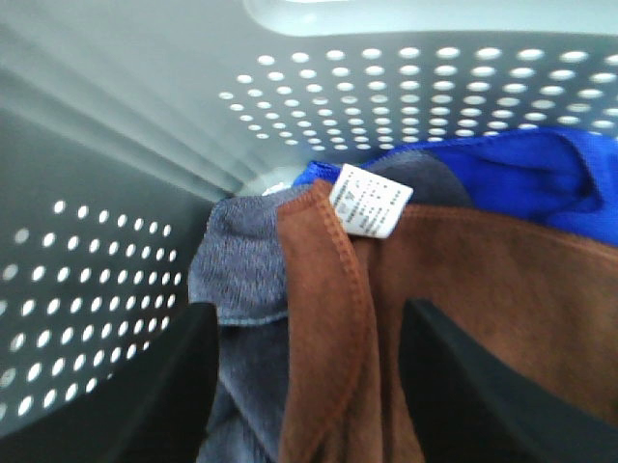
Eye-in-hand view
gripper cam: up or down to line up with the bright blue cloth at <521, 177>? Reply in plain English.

In the picture, up.

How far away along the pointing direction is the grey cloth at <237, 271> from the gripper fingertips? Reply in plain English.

Close to 7.0 cm.

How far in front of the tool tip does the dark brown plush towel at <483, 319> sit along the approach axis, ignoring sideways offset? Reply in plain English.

The dark brown plush towel at <483, 319> is 2.8 cm ahead.

